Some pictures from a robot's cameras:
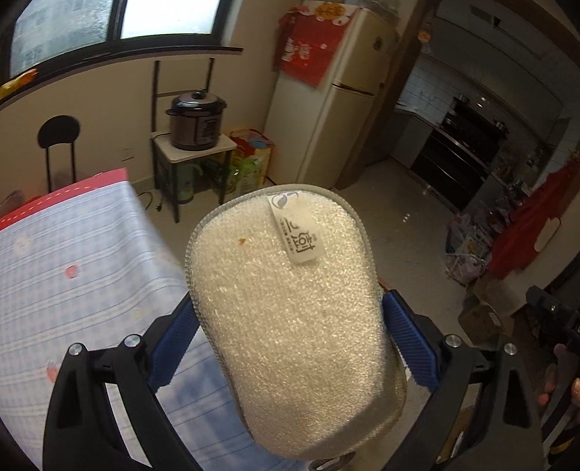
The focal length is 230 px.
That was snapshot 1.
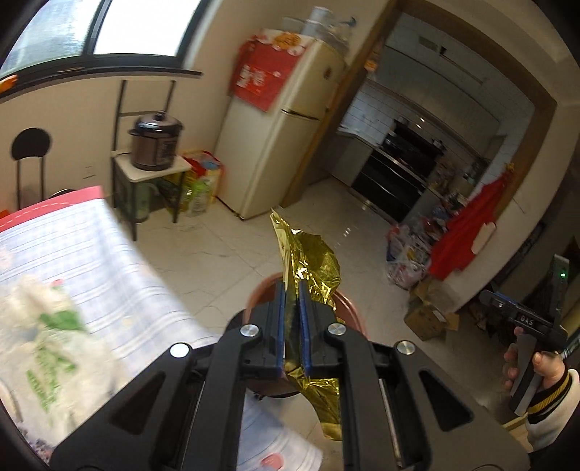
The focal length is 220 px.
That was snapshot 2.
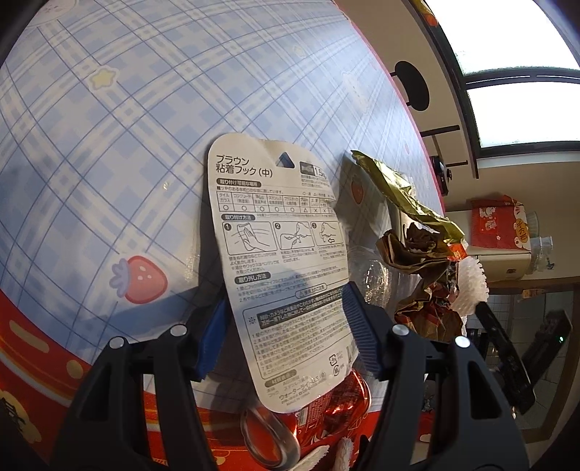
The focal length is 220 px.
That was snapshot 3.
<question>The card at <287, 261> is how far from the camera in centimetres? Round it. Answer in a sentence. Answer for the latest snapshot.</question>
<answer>The depth is 14 cm.</answer>
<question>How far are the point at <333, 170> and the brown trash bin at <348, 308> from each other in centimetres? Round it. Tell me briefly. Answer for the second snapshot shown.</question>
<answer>293 cm</answer>
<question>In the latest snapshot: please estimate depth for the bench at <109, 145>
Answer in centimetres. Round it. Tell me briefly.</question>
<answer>Approximately 9 cm.</answer>
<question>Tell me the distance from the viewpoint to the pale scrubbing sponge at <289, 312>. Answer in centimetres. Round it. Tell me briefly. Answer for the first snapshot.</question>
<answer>Estimated at 9 cm.</answer>
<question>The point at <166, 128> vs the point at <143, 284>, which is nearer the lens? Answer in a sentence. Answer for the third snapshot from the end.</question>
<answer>The point at <143, 284> is the nearer one.</answer>
